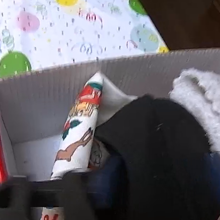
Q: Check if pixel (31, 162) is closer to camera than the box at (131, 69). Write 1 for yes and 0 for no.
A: 0
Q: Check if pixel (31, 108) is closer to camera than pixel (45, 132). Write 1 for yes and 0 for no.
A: 1
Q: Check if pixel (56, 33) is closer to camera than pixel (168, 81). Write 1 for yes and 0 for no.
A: 0
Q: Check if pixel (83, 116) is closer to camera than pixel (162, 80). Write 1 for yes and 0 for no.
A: 1
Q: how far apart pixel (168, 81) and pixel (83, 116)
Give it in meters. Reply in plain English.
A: roughly 0.110 m
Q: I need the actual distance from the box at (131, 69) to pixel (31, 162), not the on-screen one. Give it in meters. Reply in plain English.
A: Best guess: 0.132 m.
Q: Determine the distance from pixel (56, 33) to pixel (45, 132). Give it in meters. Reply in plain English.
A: Close to 0.151 m.
